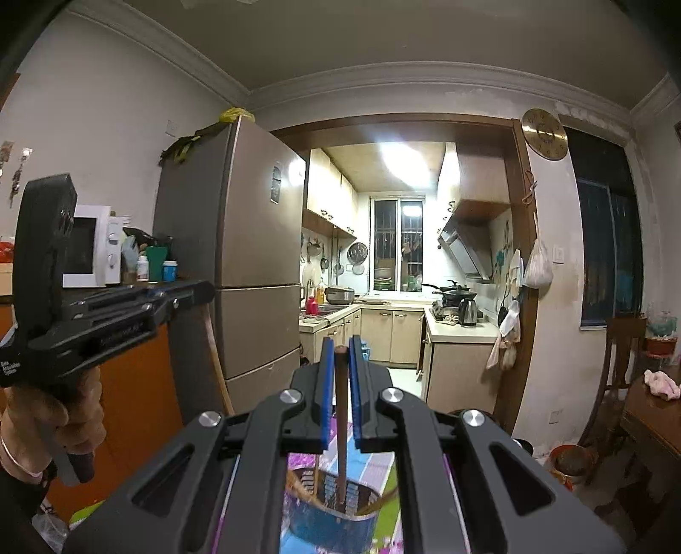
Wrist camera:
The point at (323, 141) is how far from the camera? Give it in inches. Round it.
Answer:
64
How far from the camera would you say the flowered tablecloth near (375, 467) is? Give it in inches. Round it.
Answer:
19
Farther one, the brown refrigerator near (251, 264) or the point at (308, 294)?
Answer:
point at (308, 294)
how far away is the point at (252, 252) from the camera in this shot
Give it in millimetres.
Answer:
1016
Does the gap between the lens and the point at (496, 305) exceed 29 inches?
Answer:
yes
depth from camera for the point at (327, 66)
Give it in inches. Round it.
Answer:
51
